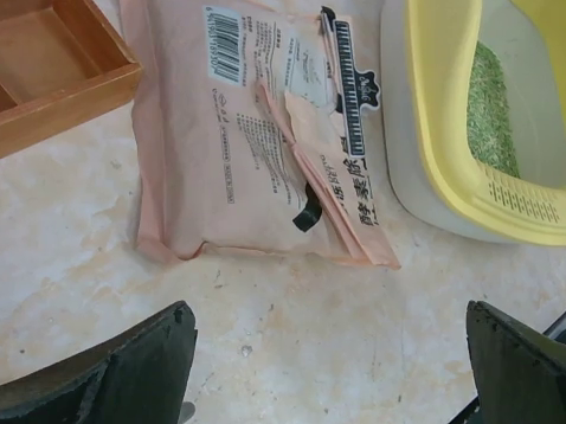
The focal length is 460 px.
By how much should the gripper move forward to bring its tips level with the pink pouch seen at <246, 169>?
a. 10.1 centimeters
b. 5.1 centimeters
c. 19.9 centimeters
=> c. 19.9 centimeters
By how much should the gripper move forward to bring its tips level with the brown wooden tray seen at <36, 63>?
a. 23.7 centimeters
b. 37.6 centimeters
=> a. 23.7 centimeters
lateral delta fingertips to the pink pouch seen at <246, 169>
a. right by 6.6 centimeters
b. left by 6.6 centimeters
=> b. left by 6.6 centimeters
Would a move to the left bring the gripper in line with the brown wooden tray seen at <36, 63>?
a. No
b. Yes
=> b. Yes
